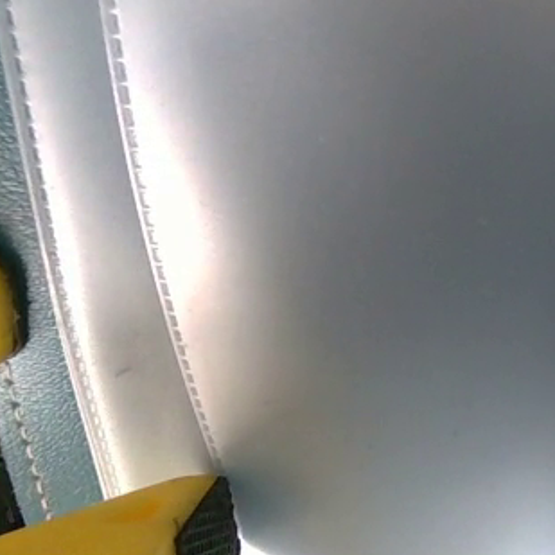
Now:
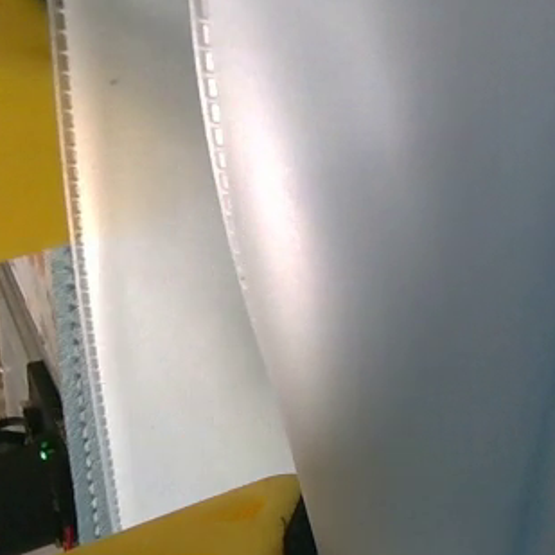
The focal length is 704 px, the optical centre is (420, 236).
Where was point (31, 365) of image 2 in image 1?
out of view
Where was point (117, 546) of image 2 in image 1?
on the gripper
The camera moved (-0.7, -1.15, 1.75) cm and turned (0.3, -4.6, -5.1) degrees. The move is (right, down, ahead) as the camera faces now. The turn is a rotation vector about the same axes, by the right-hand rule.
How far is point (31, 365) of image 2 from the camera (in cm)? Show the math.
In image 1: out of view, so can't triangulate
Estimated depth ≈ 49.6 cm
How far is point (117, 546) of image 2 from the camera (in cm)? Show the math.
In image 1: it moves with the camera, so can't triangulate
Estimated depth ≈ 7.0 cm
